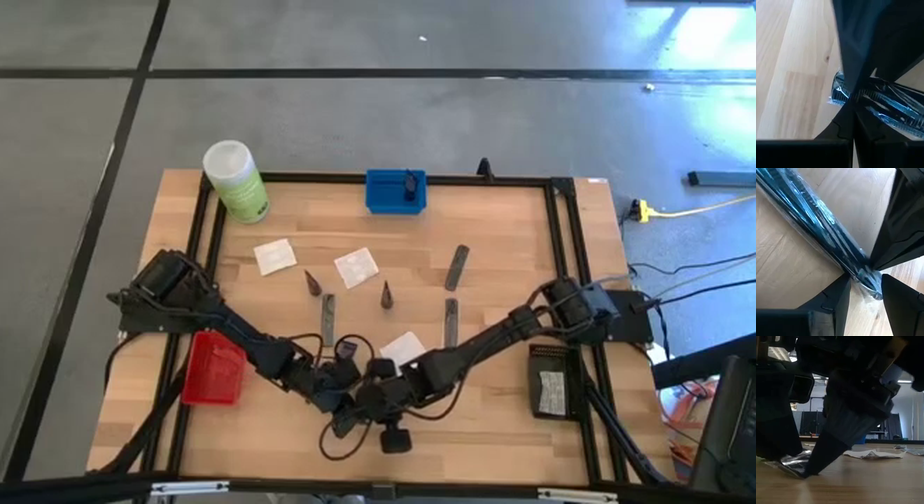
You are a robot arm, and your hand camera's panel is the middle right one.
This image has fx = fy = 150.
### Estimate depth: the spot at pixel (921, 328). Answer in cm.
roughly 5.4 centimetres

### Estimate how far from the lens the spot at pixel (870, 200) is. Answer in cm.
roughly 11.7 centimetres

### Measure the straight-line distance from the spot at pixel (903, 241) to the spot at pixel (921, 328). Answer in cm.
roughly 5.1 centimetres

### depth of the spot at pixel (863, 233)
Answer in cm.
roughly 11.1 centimetres

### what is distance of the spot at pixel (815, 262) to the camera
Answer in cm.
roughly 9.0 centimetres

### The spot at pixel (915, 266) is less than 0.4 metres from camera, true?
yep

